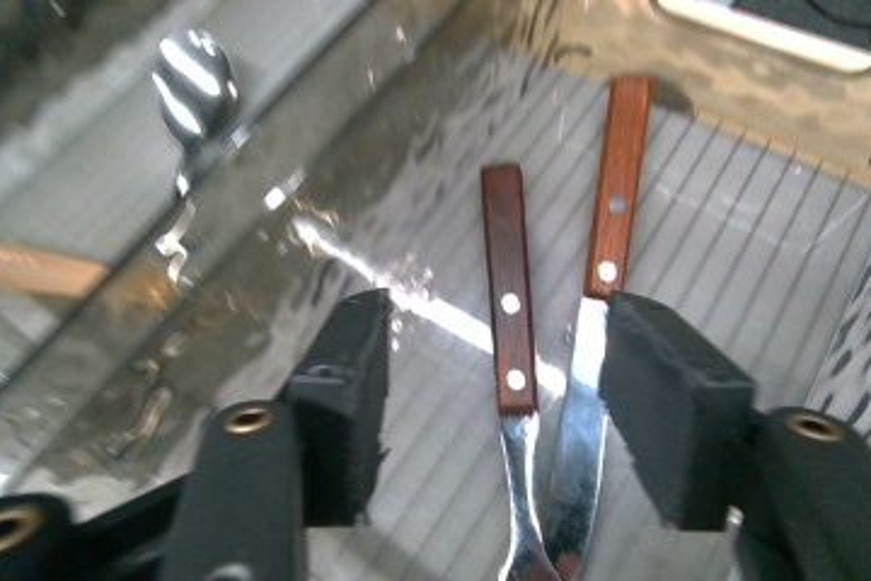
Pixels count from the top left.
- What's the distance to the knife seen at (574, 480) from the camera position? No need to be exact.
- 17cm
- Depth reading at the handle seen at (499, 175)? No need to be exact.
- 20cm
